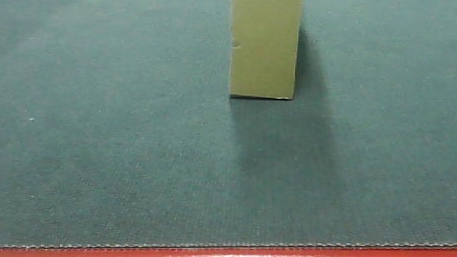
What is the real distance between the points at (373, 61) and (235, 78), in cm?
16.6
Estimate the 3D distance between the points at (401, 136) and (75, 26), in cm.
45.3
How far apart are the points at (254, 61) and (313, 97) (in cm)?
6.5
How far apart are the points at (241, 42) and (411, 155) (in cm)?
15.4
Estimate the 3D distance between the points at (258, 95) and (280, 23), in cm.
6.4
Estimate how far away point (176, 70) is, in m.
0.496
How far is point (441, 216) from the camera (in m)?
0.276
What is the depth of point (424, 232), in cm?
26.3
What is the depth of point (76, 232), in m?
0.273
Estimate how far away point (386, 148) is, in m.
0.346
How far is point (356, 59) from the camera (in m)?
0.503
